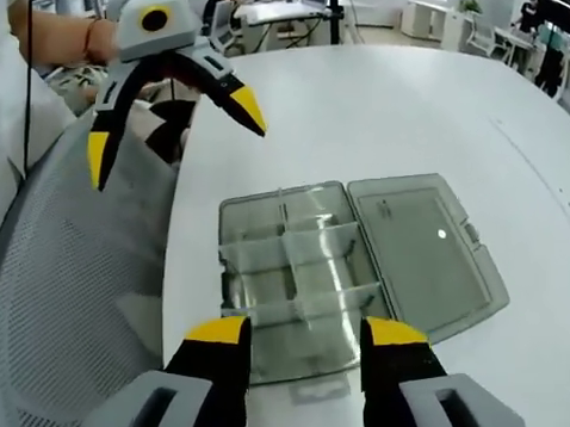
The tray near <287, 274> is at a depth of 23 centimetres.
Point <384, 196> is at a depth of 24 centimetres.
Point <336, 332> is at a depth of 19 centimetres.
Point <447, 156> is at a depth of 30 centimetres.
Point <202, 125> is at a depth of 41 centimetres.
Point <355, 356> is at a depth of 17 centimetres.
